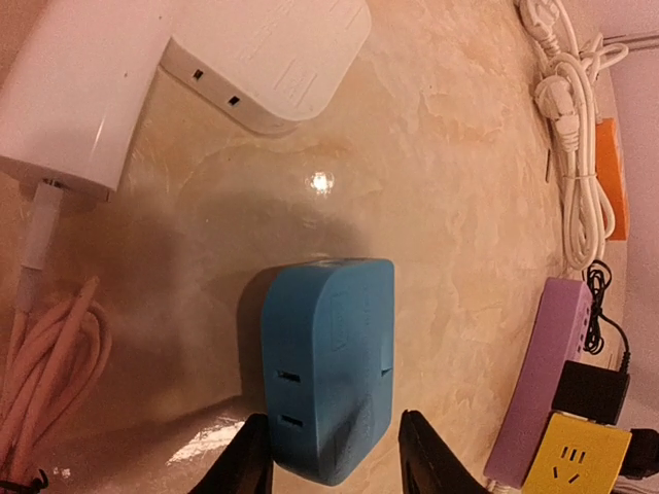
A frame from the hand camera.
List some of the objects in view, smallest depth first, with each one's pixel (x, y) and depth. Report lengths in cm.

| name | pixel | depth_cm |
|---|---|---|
| white plastic adapter | [72, 98] | 4.2 |
| blue power adapter | [327, 326] | 8.9 |
| white plastic adapter | [273, 66] | 9.0 |
| yellow cube outlet | [575, 456] | 16.4 |
| black power adapter | [595, 394] | 17.8 |
| white coiled power cord | [565, 97] | 20.6 |
| purple power strip | [562, 318] | 21.9 |
| black cable | [598, 278] | 24.6 |
| orange box | [610, 167] | 33.4 |

